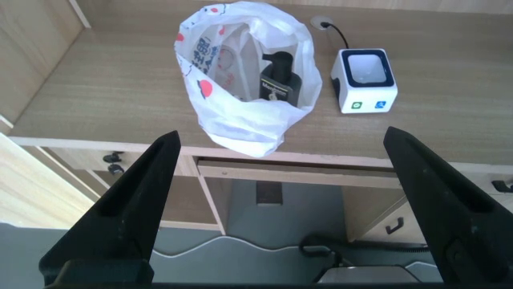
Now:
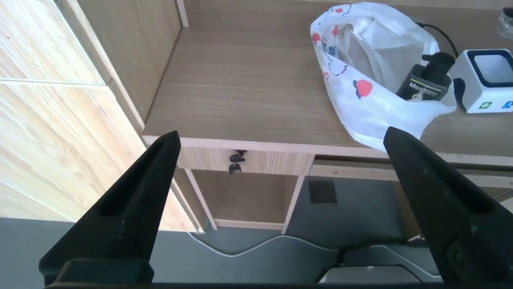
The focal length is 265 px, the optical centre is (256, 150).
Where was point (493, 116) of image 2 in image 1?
[368, 116]
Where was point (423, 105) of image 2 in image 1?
[264, 105]
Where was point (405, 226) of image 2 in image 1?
[347, 228]
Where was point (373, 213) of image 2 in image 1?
[318, 214]
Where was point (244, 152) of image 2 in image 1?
[120, 154]
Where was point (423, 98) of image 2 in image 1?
[277, 98]
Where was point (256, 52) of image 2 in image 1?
[150, 53]
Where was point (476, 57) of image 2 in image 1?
[350, 57]
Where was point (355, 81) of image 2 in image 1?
[198, 81]
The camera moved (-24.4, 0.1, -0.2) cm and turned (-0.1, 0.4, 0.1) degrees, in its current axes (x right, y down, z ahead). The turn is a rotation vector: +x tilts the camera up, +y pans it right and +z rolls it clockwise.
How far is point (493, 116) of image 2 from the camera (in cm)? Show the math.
Same point in image 1: (368, 116)
Lens distortion: small
With the camera's turn undone = (368, 116) rotated by (0.1, -0.4, -0.1) degrees = (366, 115)
Disparity in x = 366 - 493 = -127 px
Pixels from centre = 366 - 256 = 110 px
Depth = (focal length * move right - pixels from centre * move ahead) / disparity = (265 * (-24.4) - 110 * (-0.2)) / (-127) = (-6466 - (-22)) / (-127) = -6444 / (-127) = 50.7 cm
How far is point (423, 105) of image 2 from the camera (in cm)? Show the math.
Same point in image 1: (264, 105)
Lens distortion: small
With the camera's turn undone = (264, 105) rotated by (0.1, -0.4, -0.1) degrees = (262, 105)
Disparity in x = 262 - 423 = -161 px
Pixels from centre = 262 - 256 = 6 px
Depth = (focal length * move right - pixels from centre * move ahead) / disparity = (265 * (-24.4) - 6 * (-0.2)) / (-161) = (-6466 - (-1.2)) / (-161) = -6464.8 / (-161) = 40.2 cm
